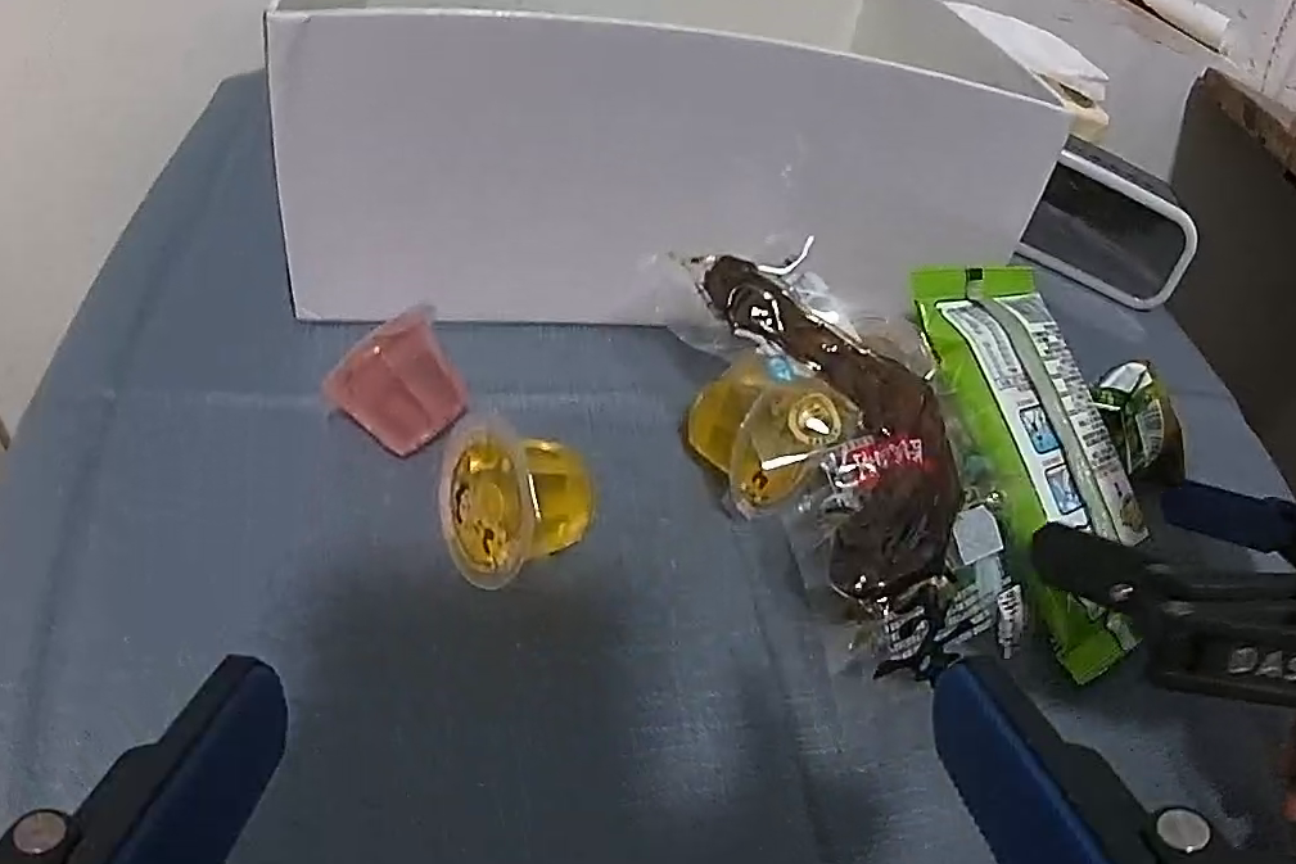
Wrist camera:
Operator: Packing a shelf left to right in the order shown in the photo, does the green packet at pixel (1029, 444) go in before or after the pink jelly cup at pixel (396, 396)?
Robot: After.
Operator: From the camera, which is not to the left of the other, the yellow jelly cup at pixel (515, 509) or the green packet at pixel (1029, 444)?
Robot: The green packet.
Operator: Which image half, right or left, should the arm drop a lid in so it shares a side with the pink jelly cup at pixel (396, 396)?
Robot: Left.
Operator: If a short strip of tape had to go all the way around its width, which is it less likely to reach around, the pink jelly cup at pixel (396, 396) or the open white box at pixel (631, 149)?
Robot: The open white box.
